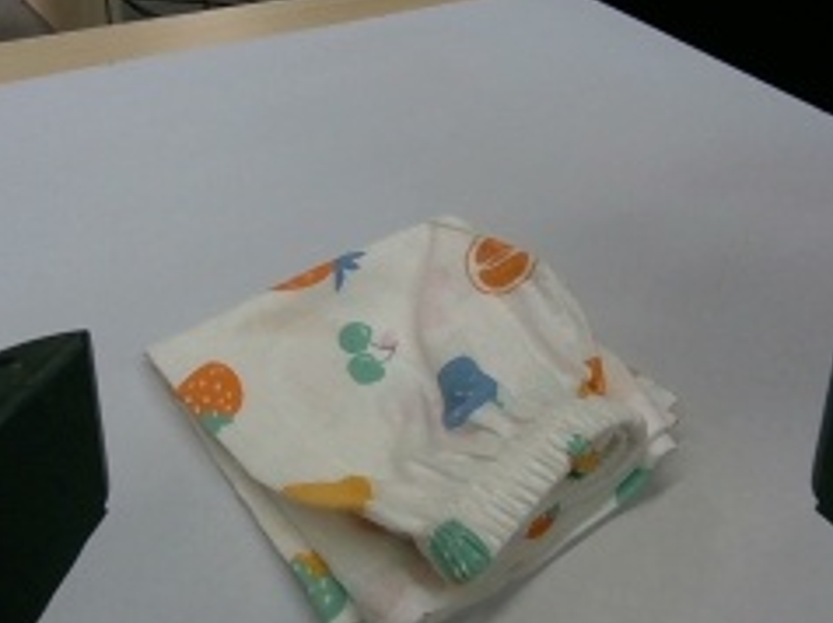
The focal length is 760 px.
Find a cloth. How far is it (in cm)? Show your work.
Position in the image: (407, 397)
Edge pixels: (254, 515), (575, 308)
Size in the image = sqrt((575 - 254)^2 + (515 - 308)^2) = 382 px
Real size: about 13.7 cm
Distance from the camera = focal length * real size / size in the image = 760 * 13.7 / 382 = 27.3 cm
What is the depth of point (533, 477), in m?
0.22
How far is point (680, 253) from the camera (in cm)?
37.9
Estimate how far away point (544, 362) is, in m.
0.27
